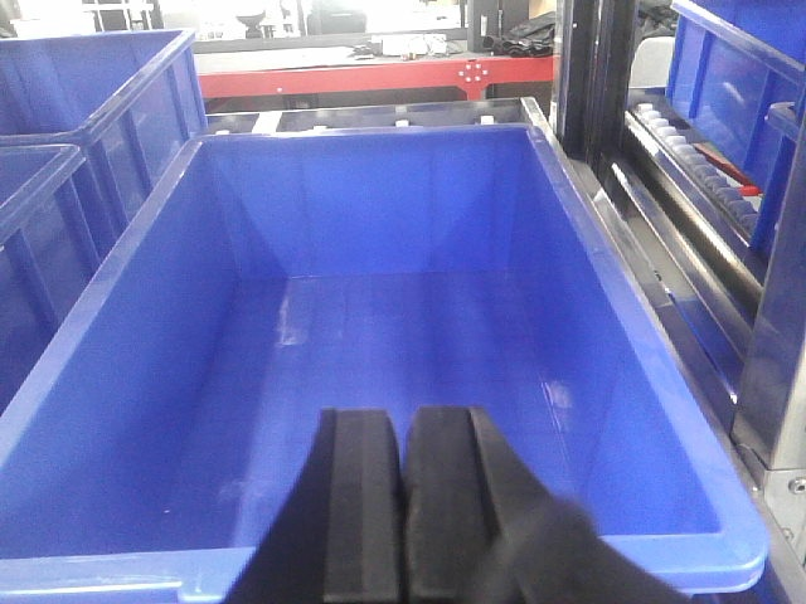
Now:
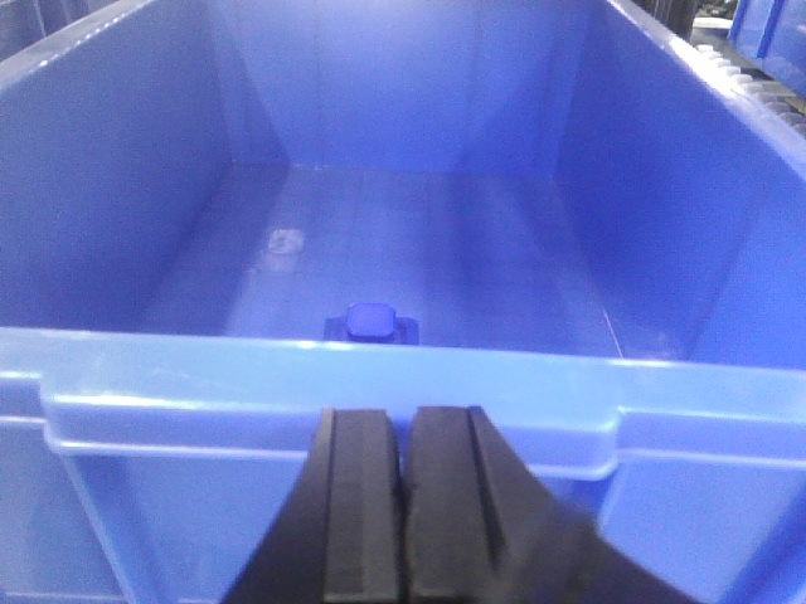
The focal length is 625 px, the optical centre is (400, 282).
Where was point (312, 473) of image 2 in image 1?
on the gripper
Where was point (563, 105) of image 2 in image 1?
[508, 214]
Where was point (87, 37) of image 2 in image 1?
[132, 252]
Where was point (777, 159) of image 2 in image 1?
[622, 337]
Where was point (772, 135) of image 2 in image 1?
[622, 314]
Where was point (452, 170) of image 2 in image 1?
[423, 270]
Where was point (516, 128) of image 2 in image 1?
[472, 235]
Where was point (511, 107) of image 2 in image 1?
[466, 219]
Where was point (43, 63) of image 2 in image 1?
[108, 293]
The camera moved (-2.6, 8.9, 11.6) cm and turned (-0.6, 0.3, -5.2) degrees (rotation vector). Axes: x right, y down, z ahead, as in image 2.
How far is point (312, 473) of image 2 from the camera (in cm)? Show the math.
Match in image 1: it moves with the camera, so can't triangulate
Depth: about 9.5 cm
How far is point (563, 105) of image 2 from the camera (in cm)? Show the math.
Match in image 1: (508, 214)
Lens distortion: small
Corrected for the turn = (508, 214) rotated by (0.6, -0.3, 5.2) degrees = (511, 217)
Disparity in y = 217 - 105 = 112 px
Pixels from centre = 217 - 282 = -65 px
Depth = (focal length * move down - pixels from centre * move ahead) / disparity = (625 * 8.9 - (-65) * 11.6) / 112 = (5562.5 - (-754)) / 112 = 6316.5 / 112 = 56.4 cm
